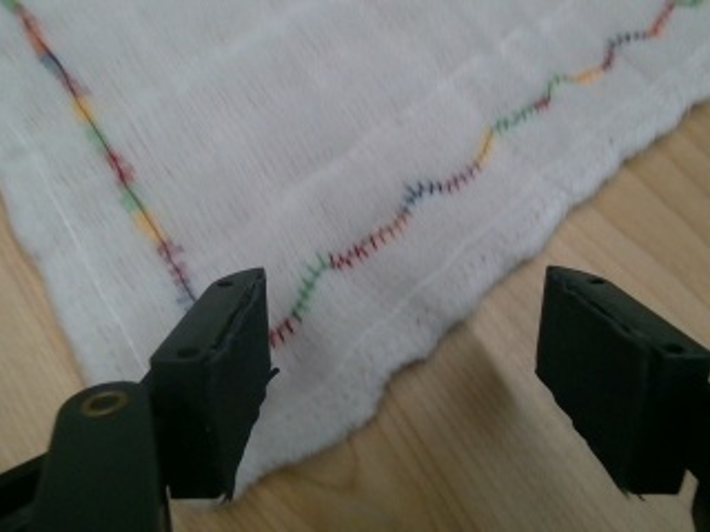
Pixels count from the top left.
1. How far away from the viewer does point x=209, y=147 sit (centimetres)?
About 13 centimetres from the camera.
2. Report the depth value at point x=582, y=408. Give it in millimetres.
Roughly 79 millimetres.
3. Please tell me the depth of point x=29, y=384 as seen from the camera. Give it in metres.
Somewhere near 0.11 metres.
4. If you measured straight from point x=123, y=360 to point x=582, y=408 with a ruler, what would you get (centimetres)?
10 centimetres or so.
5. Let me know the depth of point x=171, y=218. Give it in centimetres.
It's 13 centimetres away.
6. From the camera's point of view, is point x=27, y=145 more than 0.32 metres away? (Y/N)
N
